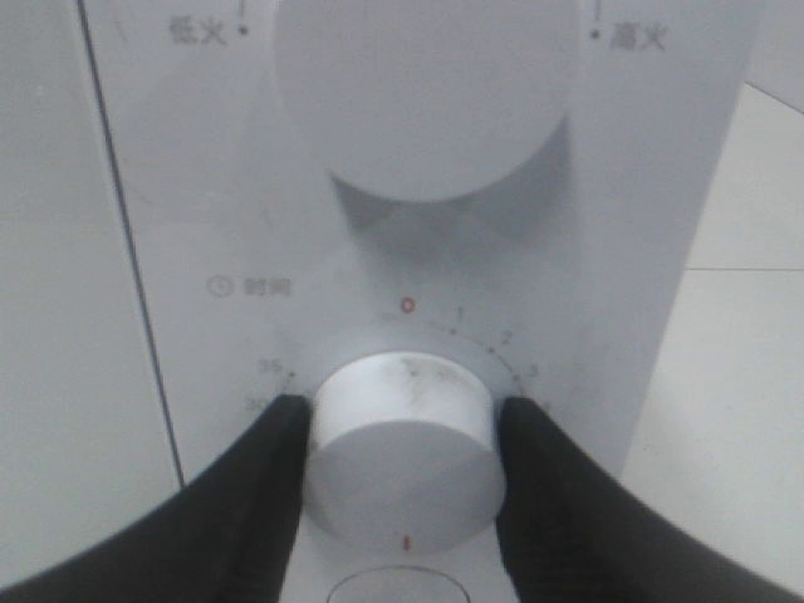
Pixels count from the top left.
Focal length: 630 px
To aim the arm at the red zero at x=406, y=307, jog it 0.00 m right and 0.03 m up.
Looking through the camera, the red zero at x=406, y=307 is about 0.11 m away.
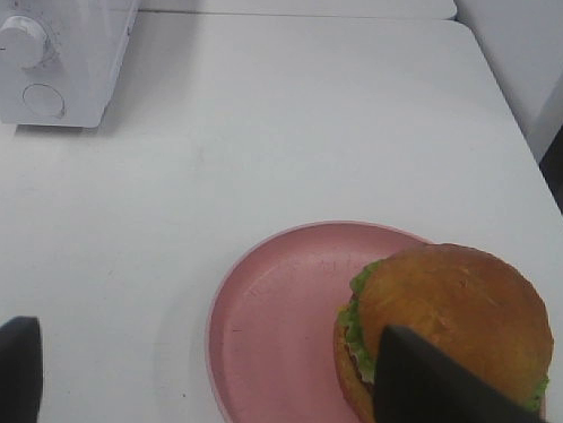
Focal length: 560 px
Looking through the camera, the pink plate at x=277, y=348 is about 0.38 m away.
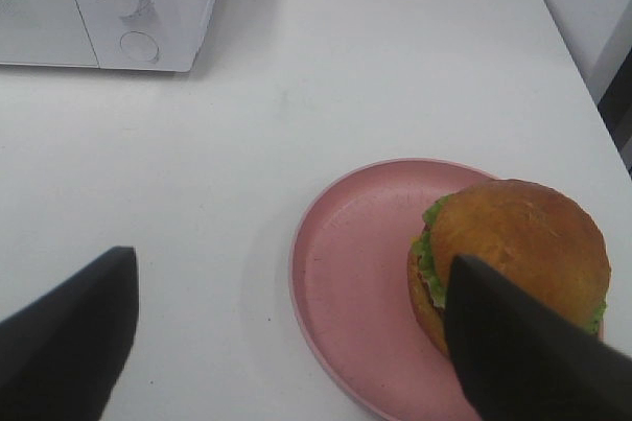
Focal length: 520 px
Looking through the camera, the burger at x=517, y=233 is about 0.29 m away.
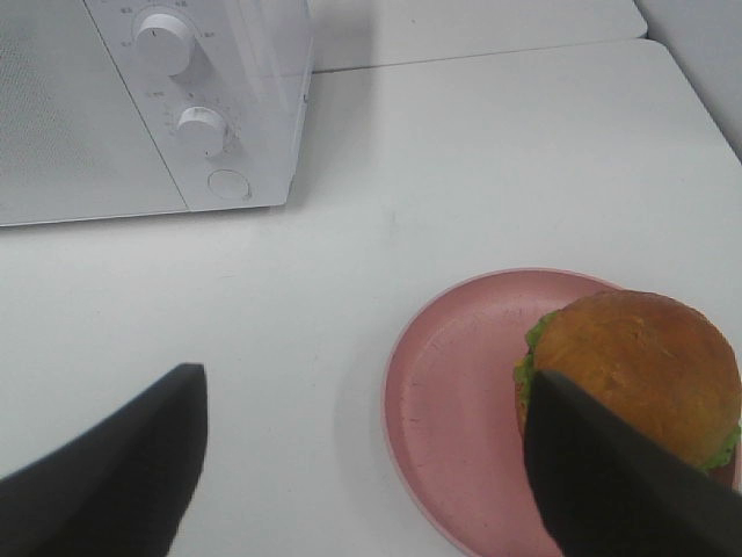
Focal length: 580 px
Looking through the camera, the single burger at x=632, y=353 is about 0.29 m away.
